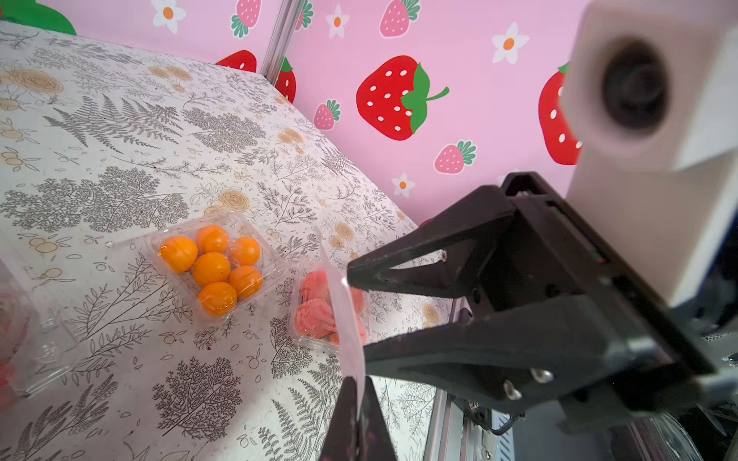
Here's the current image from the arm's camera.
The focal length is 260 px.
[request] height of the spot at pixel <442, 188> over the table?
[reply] Around 9 cm.
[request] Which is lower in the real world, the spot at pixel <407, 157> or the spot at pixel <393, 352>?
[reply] The spot at pixel <407, 157>.
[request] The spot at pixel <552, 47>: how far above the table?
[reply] Around 40 cm.
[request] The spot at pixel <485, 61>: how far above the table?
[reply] Around 32 cm.
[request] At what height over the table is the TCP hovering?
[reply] Around 17 cm.
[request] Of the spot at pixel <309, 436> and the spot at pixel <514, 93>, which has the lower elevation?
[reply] The spot at pixel <309, 436>.
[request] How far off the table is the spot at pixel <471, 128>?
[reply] Around 22 cm.
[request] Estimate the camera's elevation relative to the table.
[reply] Around 25 cm.
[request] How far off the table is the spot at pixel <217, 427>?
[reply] Around 0 cm.
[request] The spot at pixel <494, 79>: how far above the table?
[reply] Around 31 cm.
